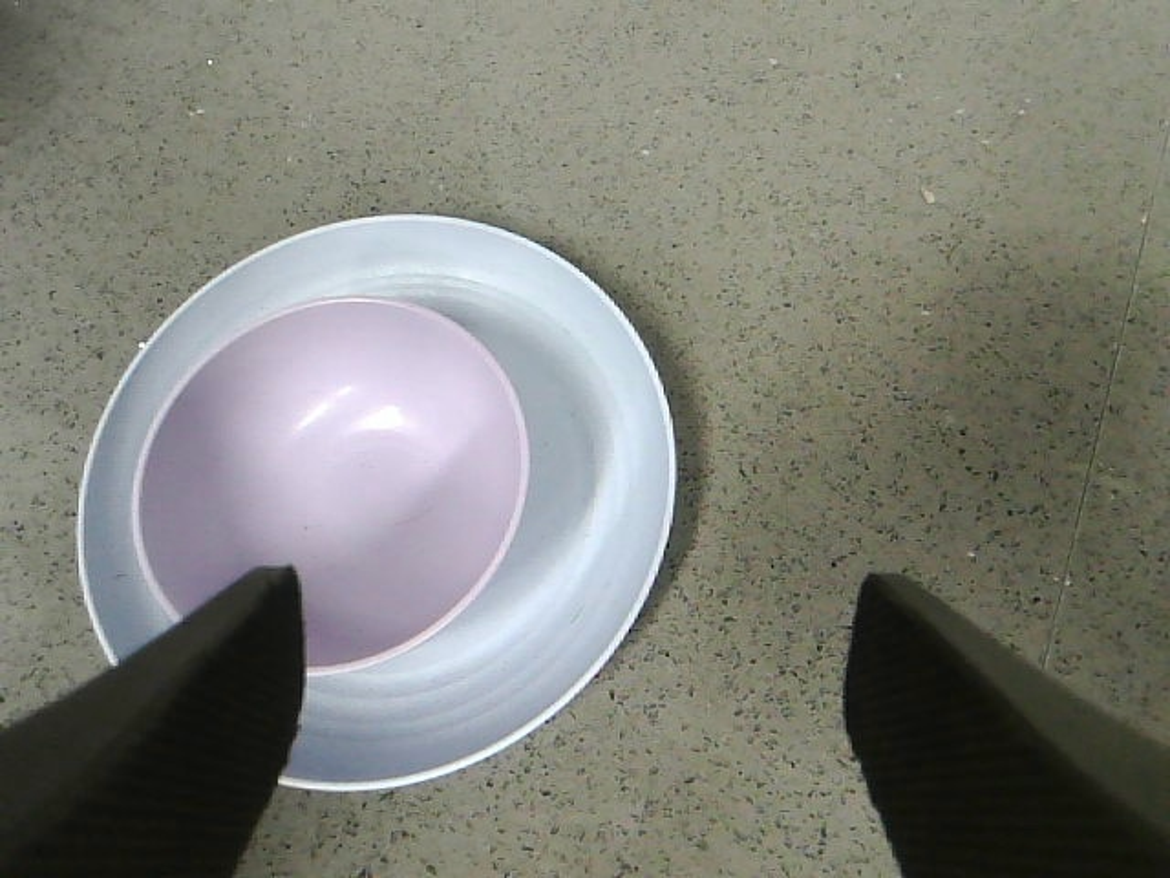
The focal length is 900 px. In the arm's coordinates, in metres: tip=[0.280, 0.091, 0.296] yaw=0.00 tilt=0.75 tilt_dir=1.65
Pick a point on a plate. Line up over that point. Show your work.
Plate: at (404, 721)
Where the gripper would land: (612, 717)
Offset right in the image ≈ -0.071 m
Offset up in the image ≈ -0.003 m
Image right, in the arm's axes = (cos(yaw), sin(yaw)) = (cos(0.00), sin(0.00)) = (1.000, 0.000)
Image up, in the arm's axes = (-sin(yaw), cos(yaw)) = (0.000, 1.000)
Move = offset right × image right + offset up × image up = -0.071 × (1.000, 0.000) + (-0.003) × (0.000, 1.000) = (-0.071, -0.003) m
New position = tip + move = (0.280, 0.091) + (-0.071, -0.003) = (0.209, 0.088) m
Length of the move = √((-0.071)² + (-0.003)²) = 0.071 m
Lined up already (within 0.02 m)? 0.071 ≥ 0.02, so no
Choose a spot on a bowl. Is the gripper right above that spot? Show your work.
Bowl: at (348, 443)
Where the gripper would land: (612, 717)
Offset right in the image ≈ -0.106 m
Offset up in the image ≈ 0.102 m
Image right, in the arm's axes = (cos(yaw), sin(yaw)) = (cos(0.00), sin(0.00)) = (1.000, 0.000)
Image up, in the arm's axes = (-sin(yaw), cos(yaw)) = (0.000, 1.000)
Move = offset right × image right + offset up × image up = -0.106 × (1.000, 0.000) + 0.102 × (0.000, 1.000) = (-0.106, 0.102) m
New position = tip + move = (0.280, 0.091) + (-0.106, 0.102) = (0.174, 0.193) m
Length of the move = √((-0.106)² + 0.102²) = 0.147 m
Lined up (within 0.02 m)? 0.147 ≥ 0.02, so no
